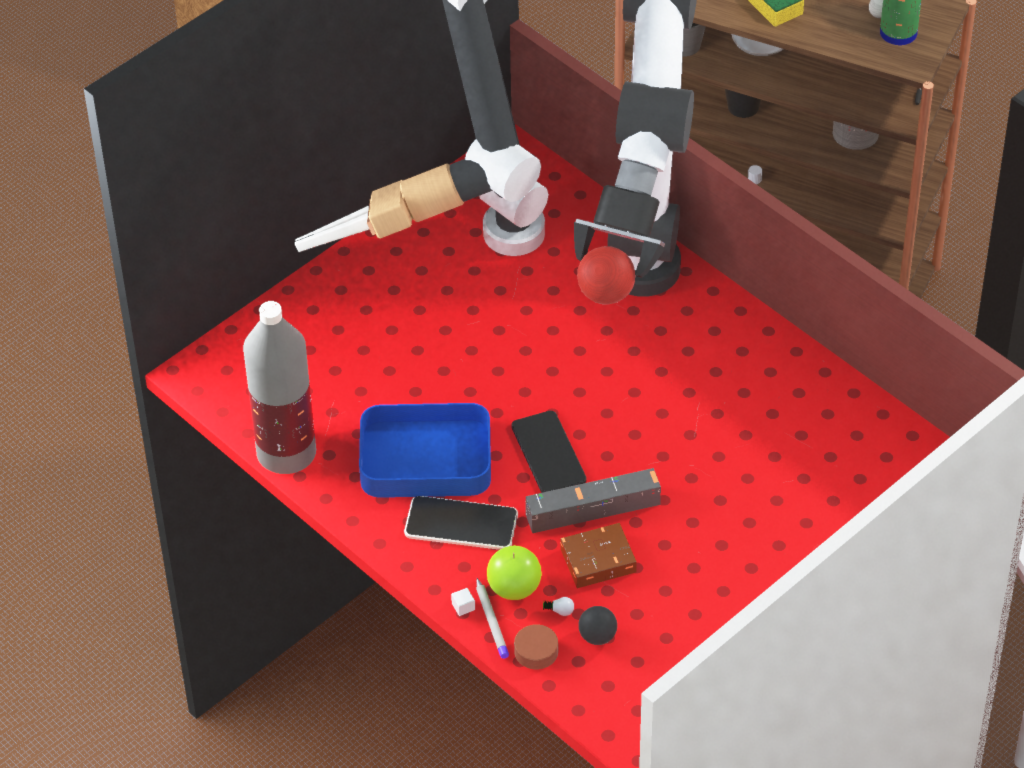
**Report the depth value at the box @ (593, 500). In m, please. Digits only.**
4.37

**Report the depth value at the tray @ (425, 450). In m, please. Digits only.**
4.49

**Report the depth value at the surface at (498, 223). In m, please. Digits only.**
4.73

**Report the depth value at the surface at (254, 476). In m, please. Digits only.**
4.49

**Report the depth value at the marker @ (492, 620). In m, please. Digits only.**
4.27

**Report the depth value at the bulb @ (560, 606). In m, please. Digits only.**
4.28

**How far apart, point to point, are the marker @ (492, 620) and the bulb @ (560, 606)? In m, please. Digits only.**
0.10

